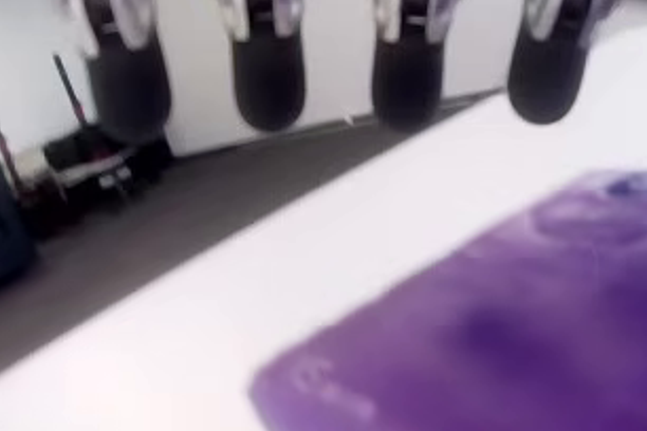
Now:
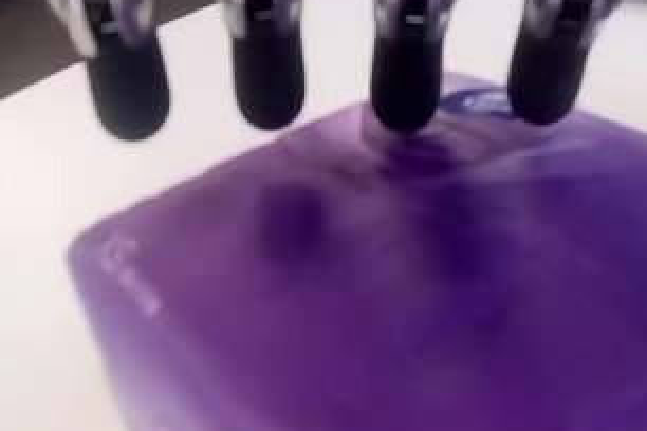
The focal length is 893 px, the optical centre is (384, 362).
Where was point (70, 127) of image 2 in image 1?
[196, 316]
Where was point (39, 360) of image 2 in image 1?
out of view
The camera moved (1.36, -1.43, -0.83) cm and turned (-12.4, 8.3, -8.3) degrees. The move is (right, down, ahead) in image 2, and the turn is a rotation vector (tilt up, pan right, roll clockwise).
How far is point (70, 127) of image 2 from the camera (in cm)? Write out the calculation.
Same point in image 1: (196, 316)
Lens distortion: too large to triangulate
Estimated depth ≈ 41.2 cm
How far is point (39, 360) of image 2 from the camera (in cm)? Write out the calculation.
Same point in image 1: out of view, so can't triangulate
Estimated depth ≈ 25.4 cm
